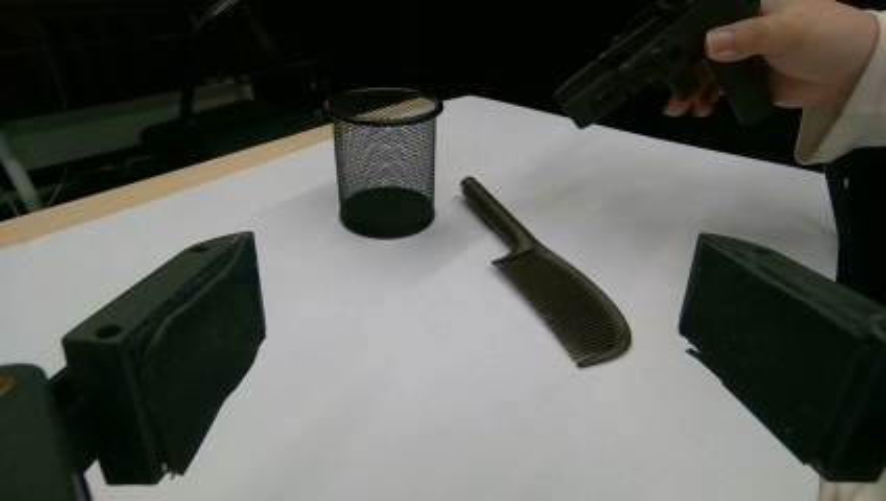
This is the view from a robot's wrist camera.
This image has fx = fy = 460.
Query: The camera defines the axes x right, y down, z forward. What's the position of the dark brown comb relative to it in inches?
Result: (3.5, 1.6, 11.6)
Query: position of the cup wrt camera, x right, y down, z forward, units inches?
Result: (-2.1, -3.5, 12.3)
